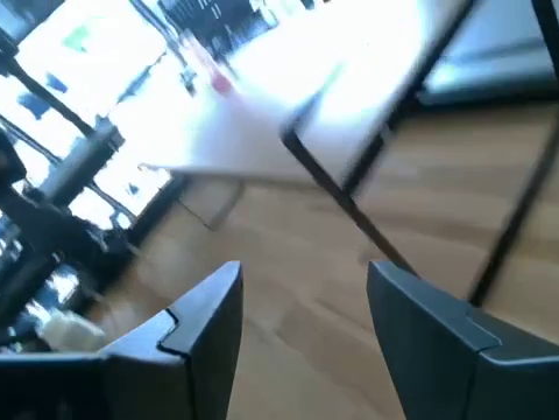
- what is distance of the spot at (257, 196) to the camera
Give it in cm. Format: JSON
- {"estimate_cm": 54.8}
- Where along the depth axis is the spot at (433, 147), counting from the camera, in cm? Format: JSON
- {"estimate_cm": 37.2}
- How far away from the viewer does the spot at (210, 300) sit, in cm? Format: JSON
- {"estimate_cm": 7.8}
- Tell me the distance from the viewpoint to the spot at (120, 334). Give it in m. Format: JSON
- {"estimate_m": 0.550}
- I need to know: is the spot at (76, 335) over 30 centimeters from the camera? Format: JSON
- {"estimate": true}
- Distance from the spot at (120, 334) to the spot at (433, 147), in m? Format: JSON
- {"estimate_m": 0.489}
